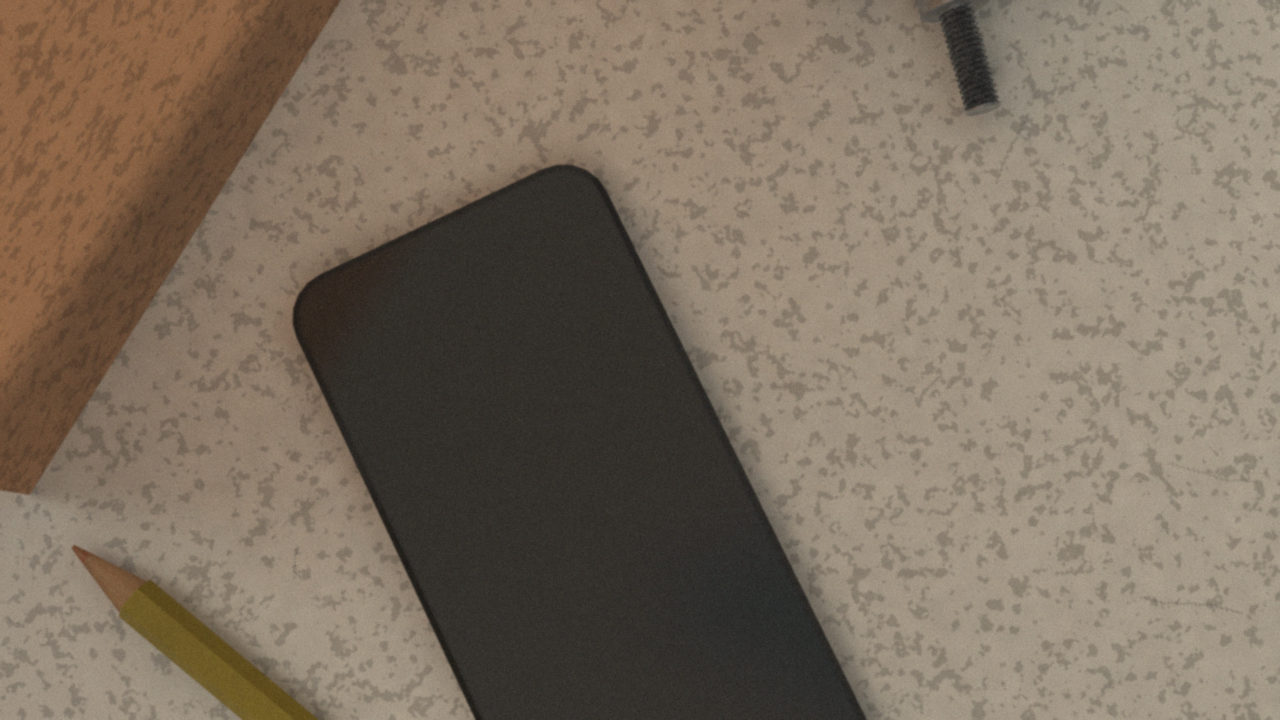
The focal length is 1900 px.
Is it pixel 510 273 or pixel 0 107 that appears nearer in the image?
pixel 0 107

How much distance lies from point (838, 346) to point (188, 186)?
0.140 metres

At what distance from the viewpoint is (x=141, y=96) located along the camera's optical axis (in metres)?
0.340

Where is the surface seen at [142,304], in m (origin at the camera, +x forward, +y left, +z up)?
(0.403, 0.105, 0.012)

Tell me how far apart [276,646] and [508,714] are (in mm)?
52

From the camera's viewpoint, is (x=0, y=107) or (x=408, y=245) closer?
(x=0, y=107)

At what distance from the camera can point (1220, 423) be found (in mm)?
406

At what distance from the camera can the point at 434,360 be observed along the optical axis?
0.398 m

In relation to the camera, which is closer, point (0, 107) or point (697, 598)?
point (0, 107)

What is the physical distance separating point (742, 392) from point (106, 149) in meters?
0.142

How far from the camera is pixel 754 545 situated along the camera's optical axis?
0.394 metres

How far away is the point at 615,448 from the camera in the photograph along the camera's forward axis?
1.300 feet

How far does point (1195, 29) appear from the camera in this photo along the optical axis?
416 mm

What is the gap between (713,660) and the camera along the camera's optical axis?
39.1 cm

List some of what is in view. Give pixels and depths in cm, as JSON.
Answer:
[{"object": "bolt", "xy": [964, 50], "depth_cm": 40.4}]

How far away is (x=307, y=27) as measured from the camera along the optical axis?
0.405 m

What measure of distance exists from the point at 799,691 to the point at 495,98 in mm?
142

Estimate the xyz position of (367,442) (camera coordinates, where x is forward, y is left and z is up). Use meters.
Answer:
(0.396, 0.057, -0.017)
